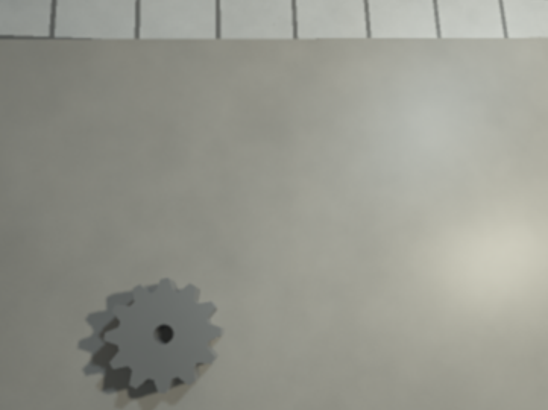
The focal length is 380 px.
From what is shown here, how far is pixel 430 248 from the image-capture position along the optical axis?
0.202 m

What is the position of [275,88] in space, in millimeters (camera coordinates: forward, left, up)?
(228, -2, 63)

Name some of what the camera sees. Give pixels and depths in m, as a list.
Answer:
- gear (148,336): 0.168 m

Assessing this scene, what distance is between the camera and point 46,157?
0.209 meters

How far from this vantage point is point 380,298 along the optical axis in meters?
0.192

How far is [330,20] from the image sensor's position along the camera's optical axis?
0.813 ft

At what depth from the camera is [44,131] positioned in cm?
21.3

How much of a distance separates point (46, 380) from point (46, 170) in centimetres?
10.4

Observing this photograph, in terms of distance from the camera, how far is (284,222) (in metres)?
0.203

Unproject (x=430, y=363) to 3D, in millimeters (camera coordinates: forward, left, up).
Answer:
(183, -82, -84)

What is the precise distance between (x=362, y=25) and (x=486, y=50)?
0.080 m

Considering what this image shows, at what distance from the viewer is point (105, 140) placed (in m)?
0.213

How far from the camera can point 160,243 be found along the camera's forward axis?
0.197m
